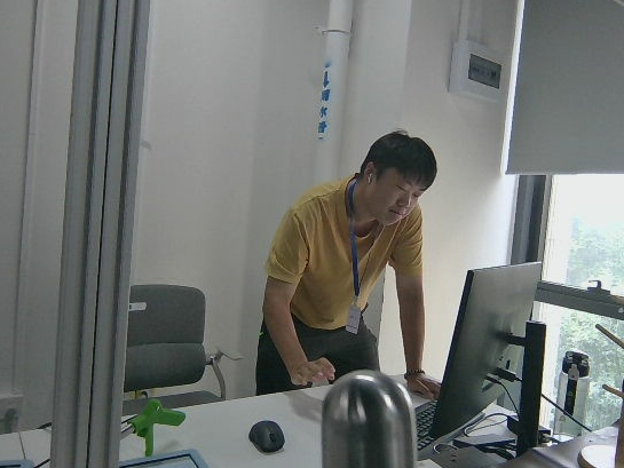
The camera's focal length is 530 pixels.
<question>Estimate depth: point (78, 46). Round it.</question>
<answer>0.51 meters.</answer>
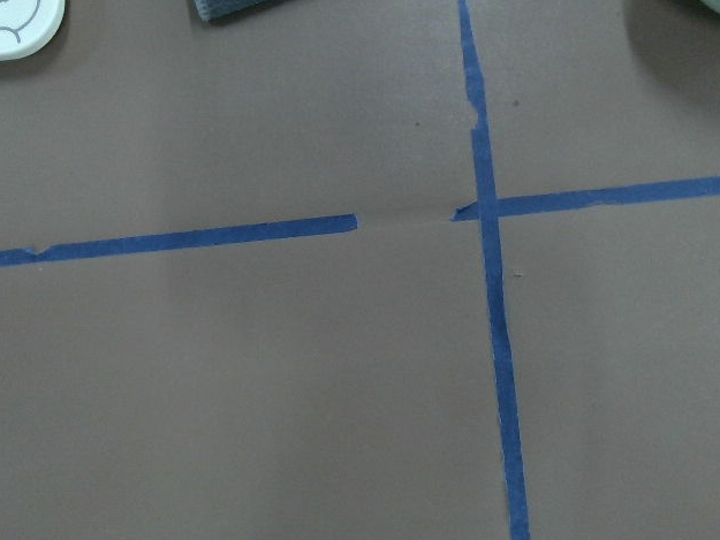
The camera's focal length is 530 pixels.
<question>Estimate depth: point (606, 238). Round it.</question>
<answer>0.28 meters.</answer>
